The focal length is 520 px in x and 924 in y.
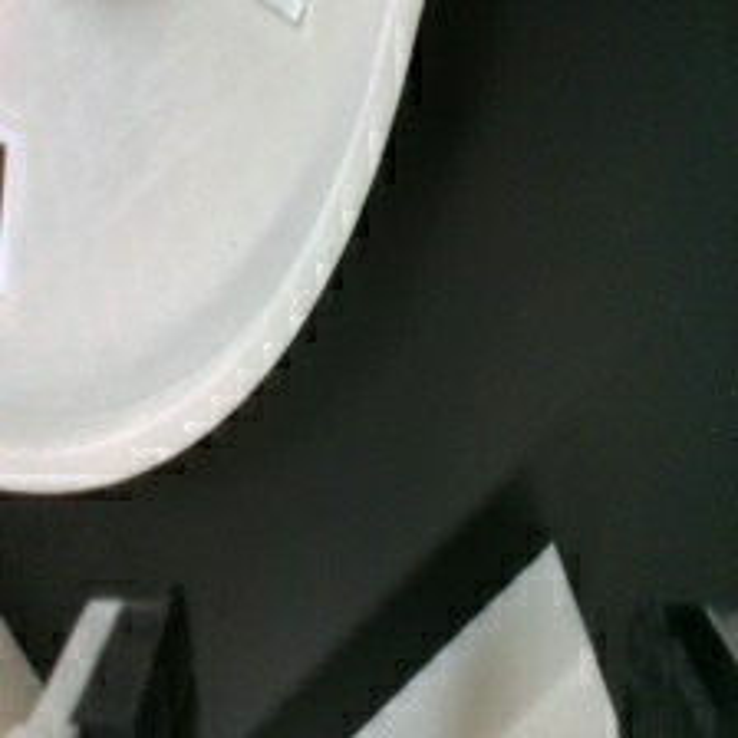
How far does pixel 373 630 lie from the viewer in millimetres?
165

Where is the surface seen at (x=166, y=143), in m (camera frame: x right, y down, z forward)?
(-0.053, -0.031, 0.133)

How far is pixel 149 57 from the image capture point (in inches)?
5.08

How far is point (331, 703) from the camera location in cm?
16.9

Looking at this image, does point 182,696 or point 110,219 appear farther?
point 110,219

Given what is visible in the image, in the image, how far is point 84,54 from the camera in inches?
5.06

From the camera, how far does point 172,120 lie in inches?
5.20

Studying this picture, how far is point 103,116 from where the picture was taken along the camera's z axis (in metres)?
0.132

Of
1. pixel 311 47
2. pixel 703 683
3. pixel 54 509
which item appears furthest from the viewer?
pixel 54 509

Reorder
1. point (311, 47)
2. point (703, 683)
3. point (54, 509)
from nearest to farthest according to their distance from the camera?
point (703, 683), point (311, 47), point (54, 509)

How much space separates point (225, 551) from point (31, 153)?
79 millimetres

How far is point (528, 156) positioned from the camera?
0.136 metres

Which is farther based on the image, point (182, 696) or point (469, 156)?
point (469, 156)

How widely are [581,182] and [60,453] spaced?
141 mm

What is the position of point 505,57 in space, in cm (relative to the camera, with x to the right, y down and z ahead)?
(3.3, -4.3, 13.1)

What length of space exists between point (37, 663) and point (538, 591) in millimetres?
155

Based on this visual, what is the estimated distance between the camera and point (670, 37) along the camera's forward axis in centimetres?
13.2

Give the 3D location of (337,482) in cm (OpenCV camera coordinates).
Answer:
(-1.1, 2.0, 15.4)

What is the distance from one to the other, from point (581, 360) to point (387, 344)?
5.6cm

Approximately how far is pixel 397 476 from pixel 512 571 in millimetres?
41

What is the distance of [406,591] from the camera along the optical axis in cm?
16.2

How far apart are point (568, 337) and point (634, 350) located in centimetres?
1.9
